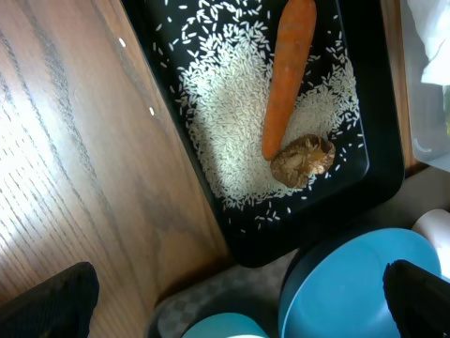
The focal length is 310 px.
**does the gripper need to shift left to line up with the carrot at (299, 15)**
no

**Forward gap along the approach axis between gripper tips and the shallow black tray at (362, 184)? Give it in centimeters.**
Looking down the gripper's axis, the fingertips are behind the shallow black tray at (362, 184) by 21.8 cm.

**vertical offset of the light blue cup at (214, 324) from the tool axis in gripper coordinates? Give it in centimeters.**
In the gripper's frame, the vertical correction needed to align with the light blue cup at (214, 324) is 19.8 cm down.

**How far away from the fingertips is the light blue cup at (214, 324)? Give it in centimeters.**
The separation between the fingertips and the light blue cup at (214, 324) measures 23.9 cm.

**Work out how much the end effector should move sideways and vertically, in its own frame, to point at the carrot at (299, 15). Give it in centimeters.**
To line the gripper up with the carrot at (299, 15) in its own frame, it should move 4.4 cm right and 7.6 cm up.

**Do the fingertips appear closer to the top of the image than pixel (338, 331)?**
Yes.

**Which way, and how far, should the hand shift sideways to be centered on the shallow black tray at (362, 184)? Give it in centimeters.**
Compared with the fingertips, the shallow black tray at (362, 184) sits off to the side by 13.0 cm right.

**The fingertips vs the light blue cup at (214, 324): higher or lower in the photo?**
In the photo, the fingertips appear higher than the light blue cup at (214, 324).

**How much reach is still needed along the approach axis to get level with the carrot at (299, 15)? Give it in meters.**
Along the gripper's pointing direction, the carrot at (299, 15) lies ahead of the fingertips by 0.192 m.

